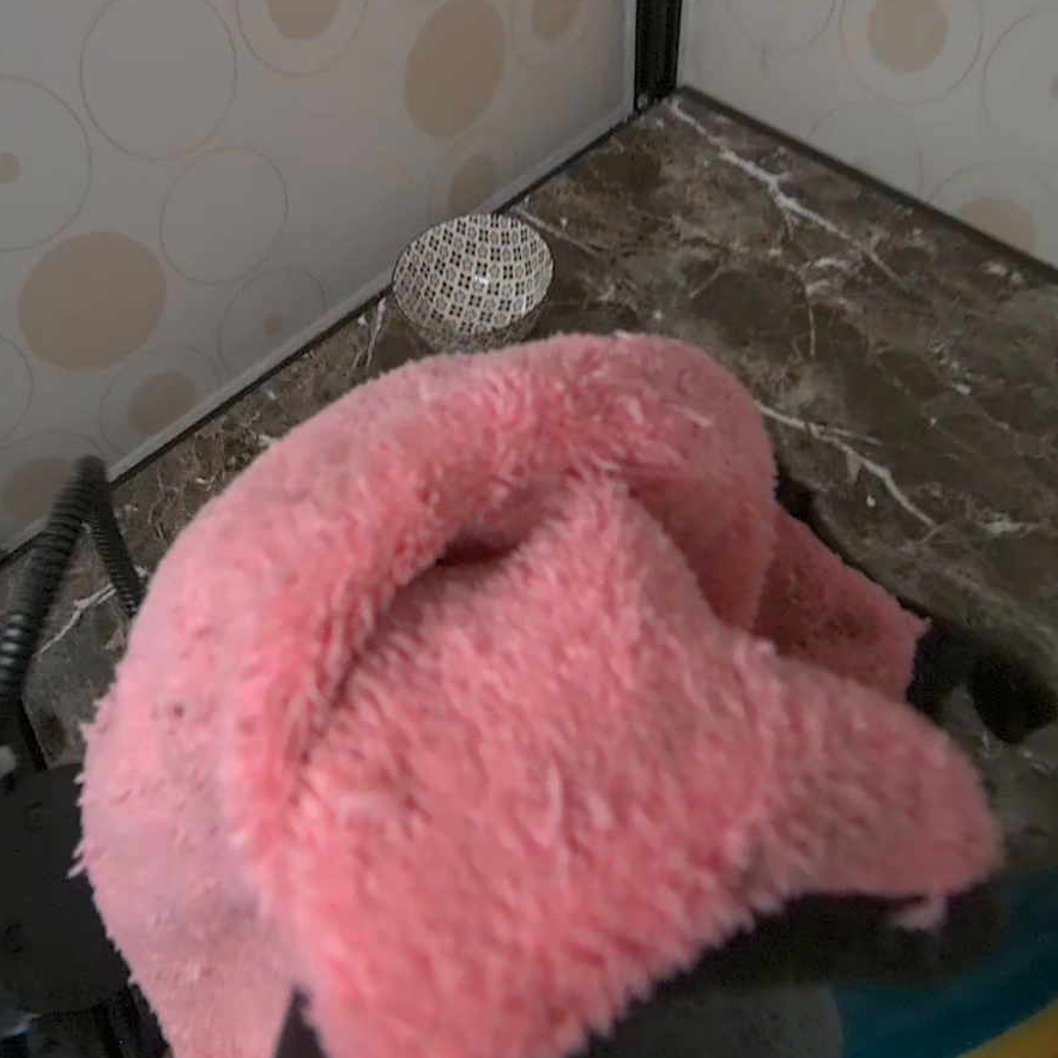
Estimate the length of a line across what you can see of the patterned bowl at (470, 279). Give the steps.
Actual span ≈ 11.8 cm
Edge pixels: (392, 282), (551, 282)
Span in pixels = 551 - 392 = 159 px
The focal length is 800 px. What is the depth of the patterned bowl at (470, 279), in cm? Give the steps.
Distance from the camera = focal length × actual span / span in pixels = 800 × 11.8 / 159 = 59.4 cm
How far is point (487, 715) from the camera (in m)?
0.067
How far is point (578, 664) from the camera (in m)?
0.068
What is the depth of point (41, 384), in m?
0.588
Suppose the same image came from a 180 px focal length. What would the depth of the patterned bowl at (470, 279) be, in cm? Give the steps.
Distance from the camera = focal length × actual span / span in pixels = 180 × 11.8 / 159 = 13.4 cm
